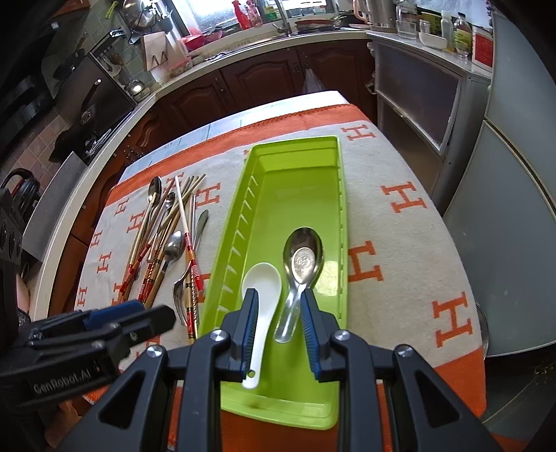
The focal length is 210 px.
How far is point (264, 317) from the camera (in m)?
0.187
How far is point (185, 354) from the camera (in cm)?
7.2
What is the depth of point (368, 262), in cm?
19.8
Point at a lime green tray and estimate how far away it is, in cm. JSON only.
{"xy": [290, 187], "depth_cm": 27.3}
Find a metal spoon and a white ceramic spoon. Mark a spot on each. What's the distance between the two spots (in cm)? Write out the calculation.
Metal spoon: pixel (304, 245), depth ≈ 21.3 cm
White ceramic spoon: pixel (263, 276), depth ≈ 20.9 cm
Difference in the image plane ≈ 5.1 cm
Depth difference = 21.3 - 20.9 = 0.4 cm
Straight-line distance = √(difference in the image plane² + depth difference²) = √(5.1² + 0.4²) = 5.1 cm
